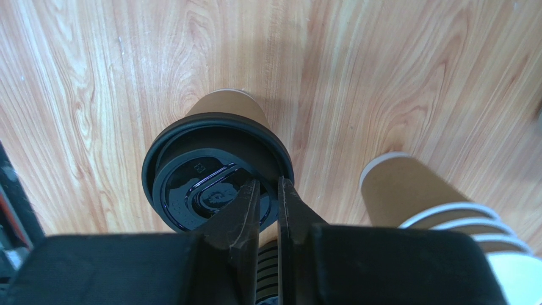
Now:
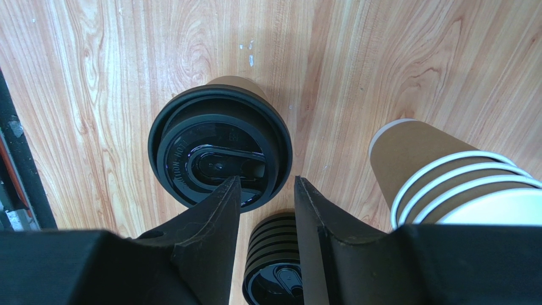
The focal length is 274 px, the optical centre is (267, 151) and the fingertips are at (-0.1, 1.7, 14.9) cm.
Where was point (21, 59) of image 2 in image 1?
[12, 114]
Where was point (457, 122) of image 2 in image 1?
[443, 154]
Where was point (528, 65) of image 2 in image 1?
[509, 100]
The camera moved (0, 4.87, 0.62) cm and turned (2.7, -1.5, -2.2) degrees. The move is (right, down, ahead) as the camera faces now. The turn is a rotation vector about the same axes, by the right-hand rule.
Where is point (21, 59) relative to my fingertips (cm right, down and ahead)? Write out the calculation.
Same point in image 1: (12, 114)
Lens distortion: small
With the camera's turn undone = (12, 114) rotated by (-2.7, 1.5, 2.2) degrees = (28, 118)
Shift in y = 118 - 59 = 59 px
Pixels from centre = 118 - 151 = -33 px
Depth = (focal length * move down - pixels from centre * move ahead) / shift = (274 * 4.87 - (-33) * 0.62) / 59 = (1334.38 - (-20.46)) / 59 = 1354.84 / 59 = 23.0 cm
Right of the camera ~ -20.9 cm
Down from the camera ~ -7.7 cm
From the fingertips = (right, down, depth) - fingertips = (-20.9, -7.7, 23.0) - (-0.1, 1.7, 14.9) = (-20.8, -9.4, 8.1) cm
Would the fingertips close on that exact spot? no
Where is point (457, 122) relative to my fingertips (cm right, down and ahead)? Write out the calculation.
Same point in image 1: (443, 154)
Lens distortion: small
With the camera's turn undone = (443, 154) rotated by (-2.7, 1.5, 2.2) degrees = (453, 174)
Shift in y = 174 - 122 = 52 px
Pixels from centre = 174 - 151 = 23 px
Depth = (focal length * move down - pixels from centre * move ahead) / shift = (274 * 4.87 - 23 * 0.62) / 52 = (1334.38 - 14.26) / 52 = 1320.12 / 52 = 25.4 cm
Right of the camera ~ 17.9 cm
Down from the camera ~ -2.7 cm
From the fingertips = (right, down, depth) - fingertips = (17.9, -2.7, 25.4) - (-0.1, 1.7, 14.9) = (18.0, -4.4, 10.5) cm
Would the fingertips close on that exact spot? no
